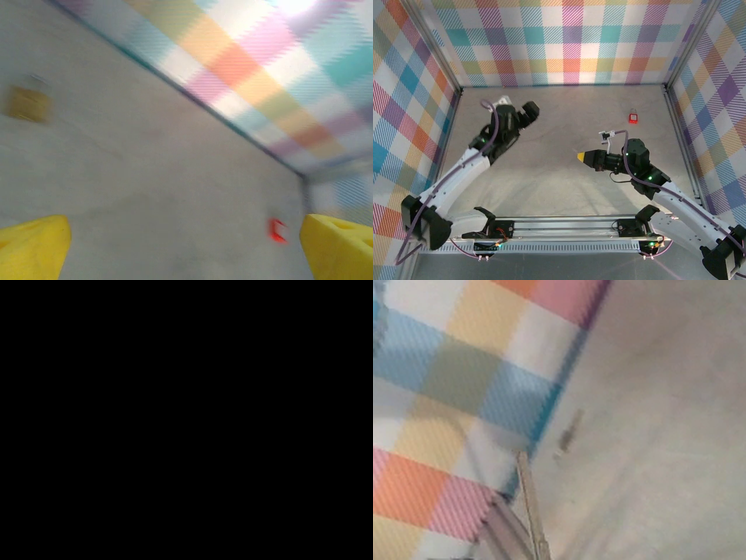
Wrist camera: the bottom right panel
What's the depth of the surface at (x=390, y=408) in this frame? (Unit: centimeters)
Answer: 72.5cm
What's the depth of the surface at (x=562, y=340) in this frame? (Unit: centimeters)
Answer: 78.9cm
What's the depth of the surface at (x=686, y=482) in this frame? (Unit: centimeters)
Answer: 46.6cm
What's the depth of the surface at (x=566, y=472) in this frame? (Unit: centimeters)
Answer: 65.0cm
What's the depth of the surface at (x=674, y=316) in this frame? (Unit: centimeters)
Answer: 57.6cm
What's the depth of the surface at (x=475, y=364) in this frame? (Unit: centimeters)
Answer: 75.2cm
